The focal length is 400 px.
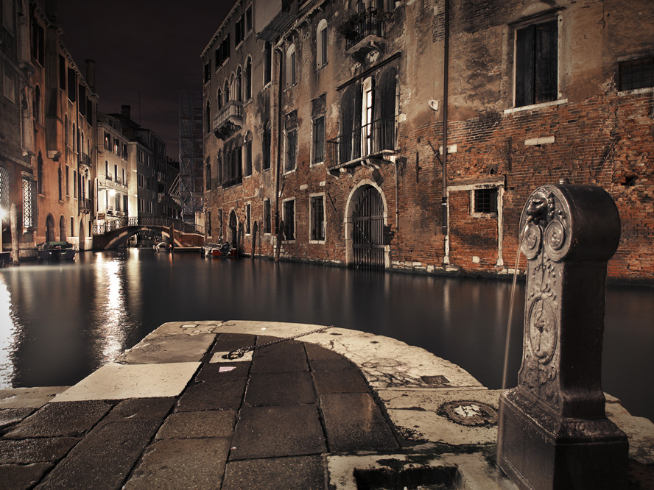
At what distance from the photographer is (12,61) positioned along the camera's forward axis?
726 inches

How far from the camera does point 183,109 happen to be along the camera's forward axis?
3975 cm

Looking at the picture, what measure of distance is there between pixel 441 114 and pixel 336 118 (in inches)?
211

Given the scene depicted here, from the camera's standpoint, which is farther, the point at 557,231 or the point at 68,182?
the point at 68,182

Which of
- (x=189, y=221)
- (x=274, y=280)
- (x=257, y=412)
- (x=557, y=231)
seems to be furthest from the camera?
(x=189, y=221)

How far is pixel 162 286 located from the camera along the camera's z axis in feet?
31.7

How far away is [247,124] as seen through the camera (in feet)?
77.0

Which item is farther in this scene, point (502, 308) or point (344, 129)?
point (344, 129)

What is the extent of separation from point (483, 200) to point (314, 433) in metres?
10.0

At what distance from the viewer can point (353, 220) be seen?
1505 centimetres

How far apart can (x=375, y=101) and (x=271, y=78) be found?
29.1 ft

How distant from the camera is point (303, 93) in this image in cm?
1785

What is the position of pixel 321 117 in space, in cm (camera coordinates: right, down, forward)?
(-23, -537, 1690)

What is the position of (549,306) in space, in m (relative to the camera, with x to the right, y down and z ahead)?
(0.99, 0.28, 1.78)

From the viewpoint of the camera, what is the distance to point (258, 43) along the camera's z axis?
2156 cm

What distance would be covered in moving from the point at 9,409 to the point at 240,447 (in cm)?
170

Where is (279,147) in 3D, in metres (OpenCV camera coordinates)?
(-2.30, -4.74, 19.55)

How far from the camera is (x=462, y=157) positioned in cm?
1122

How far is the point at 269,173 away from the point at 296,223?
3845 millimetres

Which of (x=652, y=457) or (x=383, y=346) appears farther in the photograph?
(x=383, y=346)

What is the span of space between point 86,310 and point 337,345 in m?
4.69

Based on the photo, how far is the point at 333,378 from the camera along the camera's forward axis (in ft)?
10.4

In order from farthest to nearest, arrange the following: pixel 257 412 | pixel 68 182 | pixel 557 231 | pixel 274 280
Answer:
pixel 68 182
pixel 274 280
pixel 257 412
pixel 557 231
